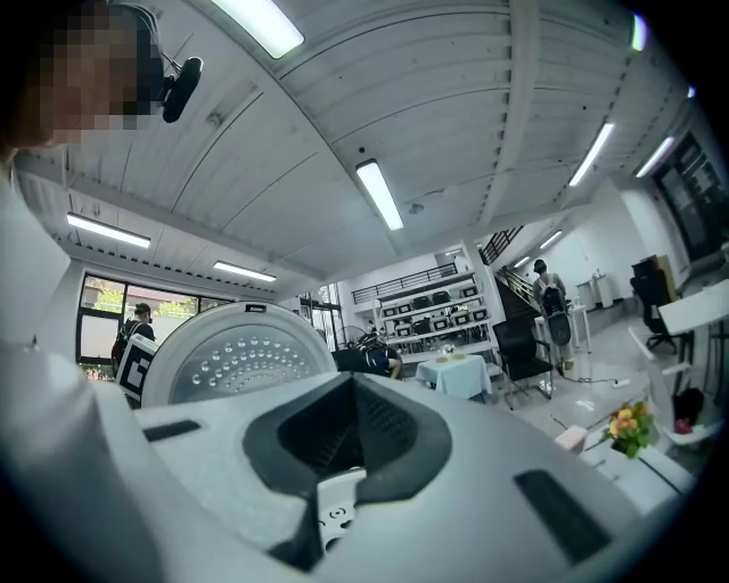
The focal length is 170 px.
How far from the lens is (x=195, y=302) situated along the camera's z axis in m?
3.028

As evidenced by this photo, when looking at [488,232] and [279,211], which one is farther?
[488,232]

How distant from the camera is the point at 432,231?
3113 mm

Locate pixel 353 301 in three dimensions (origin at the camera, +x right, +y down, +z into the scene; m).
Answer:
(-0.037, 0.353, 5.880)

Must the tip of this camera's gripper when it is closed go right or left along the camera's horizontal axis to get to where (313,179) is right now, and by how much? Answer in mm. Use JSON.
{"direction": "left", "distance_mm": 434}

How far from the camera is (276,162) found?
1348mm

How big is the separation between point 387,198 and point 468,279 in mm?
2387

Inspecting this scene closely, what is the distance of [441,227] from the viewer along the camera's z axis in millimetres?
2982

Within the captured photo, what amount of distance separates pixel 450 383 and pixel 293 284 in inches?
159.04

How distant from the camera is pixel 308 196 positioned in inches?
73.24

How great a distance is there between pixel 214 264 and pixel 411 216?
317.1cm

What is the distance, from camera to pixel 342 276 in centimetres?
410.1

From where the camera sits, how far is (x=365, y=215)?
239.2cm

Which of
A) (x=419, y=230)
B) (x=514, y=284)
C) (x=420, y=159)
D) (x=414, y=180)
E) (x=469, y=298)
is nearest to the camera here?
(x=420, y=159)

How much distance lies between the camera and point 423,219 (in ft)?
8.807

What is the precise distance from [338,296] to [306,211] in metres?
3.999

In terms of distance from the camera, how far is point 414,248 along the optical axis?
11.377ft

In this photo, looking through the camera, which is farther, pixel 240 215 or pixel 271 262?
pixel 271 262

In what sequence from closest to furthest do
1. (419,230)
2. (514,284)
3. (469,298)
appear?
(469,298)
(419,230)
(514,284)

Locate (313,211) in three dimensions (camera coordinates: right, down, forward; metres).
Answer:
(-0.539, -1.055, 2.125)

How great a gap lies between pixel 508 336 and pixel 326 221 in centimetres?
287.9

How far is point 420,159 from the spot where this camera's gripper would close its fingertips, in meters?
2.240

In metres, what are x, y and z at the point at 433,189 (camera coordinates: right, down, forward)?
(1.078, -1.390, 2.037)

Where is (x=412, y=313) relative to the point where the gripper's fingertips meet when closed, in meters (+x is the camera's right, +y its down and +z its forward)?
(1.031, 0.349, 2.816)

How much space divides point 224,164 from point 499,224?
444.8 cm

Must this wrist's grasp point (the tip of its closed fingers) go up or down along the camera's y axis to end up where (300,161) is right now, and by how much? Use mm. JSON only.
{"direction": "up", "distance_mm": 1318}

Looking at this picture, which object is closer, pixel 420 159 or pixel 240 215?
pixel 420 159
